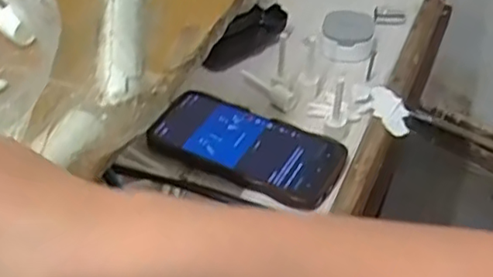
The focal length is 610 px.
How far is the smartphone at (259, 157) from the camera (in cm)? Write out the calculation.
Edge pixels: (160, 116), (336, 181)
Physical size across the view ~ 16.6 cm
Apparent size = sqrt((336 - 160)**2 + (181 - 116)**2) = 188 px
Distance from the camera = focal length * physical size / apparent size = 610 * 16.6 / 188 = 53.9 cm
